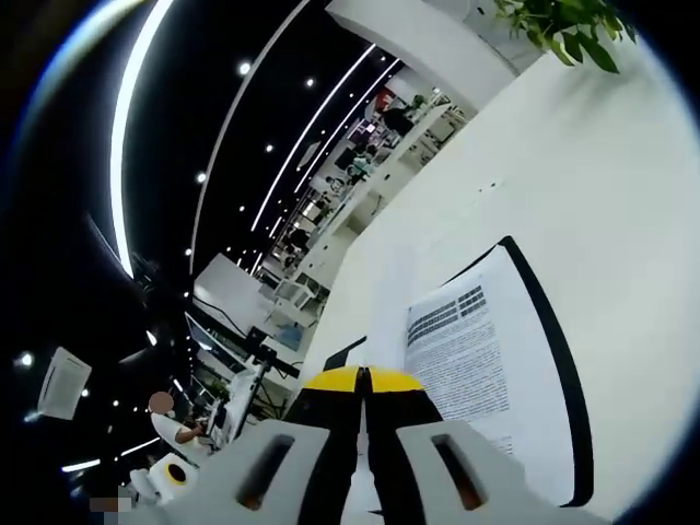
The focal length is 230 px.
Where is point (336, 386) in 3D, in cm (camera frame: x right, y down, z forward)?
(-0.9, 4.7, 8.2)

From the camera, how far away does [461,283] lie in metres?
0.292

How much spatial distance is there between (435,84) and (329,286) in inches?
116.14

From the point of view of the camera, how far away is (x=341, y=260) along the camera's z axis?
9.122 feet

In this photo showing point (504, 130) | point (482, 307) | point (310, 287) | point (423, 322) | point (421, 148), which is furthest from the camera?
point (421, 148)

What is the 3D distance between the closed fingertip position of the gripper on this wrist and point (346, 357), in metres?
0.367

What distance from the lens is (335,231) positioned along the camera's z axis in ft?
9.048

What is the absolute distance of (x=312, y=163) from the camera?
584.0cm

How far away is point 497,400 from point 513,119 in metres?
0.640

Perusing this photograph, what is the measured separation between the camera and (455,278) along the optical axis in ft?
1.064

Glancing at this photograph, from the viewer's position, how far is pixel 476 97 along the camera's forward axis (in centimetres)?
169.4

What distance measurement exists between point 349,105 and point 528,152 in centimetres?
665.3

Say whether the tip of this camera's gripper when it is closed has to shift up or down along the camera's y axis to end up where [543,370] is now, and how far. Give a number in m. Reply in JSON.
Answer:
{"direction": "down", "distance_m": 0.020}

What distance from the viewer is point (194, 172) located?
2.495 m

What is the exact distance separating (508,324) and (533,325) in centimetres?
3.0

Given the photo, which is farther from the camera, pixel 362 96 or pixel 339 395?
pixel 362 96

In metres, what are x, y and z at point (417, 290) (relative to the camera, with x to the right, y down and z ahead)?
(0.103, 0.039, 0.398)

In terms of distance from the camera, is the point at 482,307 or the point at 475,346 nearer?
the point at 475,346

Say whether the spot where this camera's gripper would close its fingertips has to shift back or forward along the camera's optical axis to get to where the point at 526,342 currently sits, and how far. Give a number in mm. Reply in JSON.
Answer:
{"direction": "forward", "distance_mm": 33}

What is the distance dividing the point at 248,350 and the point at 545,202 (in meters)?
0.813

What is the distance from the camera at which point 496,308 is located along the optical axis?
21.5 cm

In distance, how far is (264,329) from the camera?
4.278 metres

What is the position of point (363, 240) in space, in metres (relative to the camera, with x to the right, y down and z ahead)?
(0.021, -0.125, 1.025)

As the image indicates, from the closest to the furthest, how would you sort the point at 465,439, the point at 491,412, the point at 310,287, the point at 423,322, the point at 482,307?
1. the point at 465,439
2. the point at 491,412
3. the point at 482,307
4. the point at 423,322
5. the point at 310,287

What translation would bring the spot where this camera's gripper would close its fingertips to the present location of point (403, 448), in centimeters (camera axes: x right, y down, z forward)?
(0.8, -1.4, -7.9)

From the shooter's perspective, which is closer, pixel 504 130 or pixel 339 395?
pixel 339 395

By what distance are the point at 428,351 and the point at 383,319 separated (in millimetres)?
177
